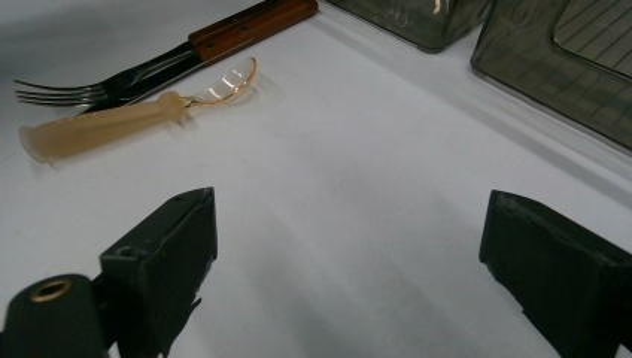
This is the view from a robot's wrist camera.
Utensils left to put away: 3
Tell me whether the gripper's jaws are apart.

Yes, there is a wide gap between the two jaws.

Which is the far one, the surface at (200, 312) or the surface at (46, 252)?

The surface at (46, 252), by depth.

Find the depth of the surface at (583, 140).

6.2 inches from the camera.

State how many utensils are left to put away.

3 utensils

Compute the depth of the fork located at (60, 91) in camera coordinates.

The depth is 8.0 inches.

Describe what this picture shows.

Two dark gripper jaws are open over a white surface with a wooden-handled fork, a beige-handled utensil with a clear end, and smoky see-through containers.

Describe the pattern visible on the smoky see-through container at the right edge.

It shows a series of thin parallel lines.

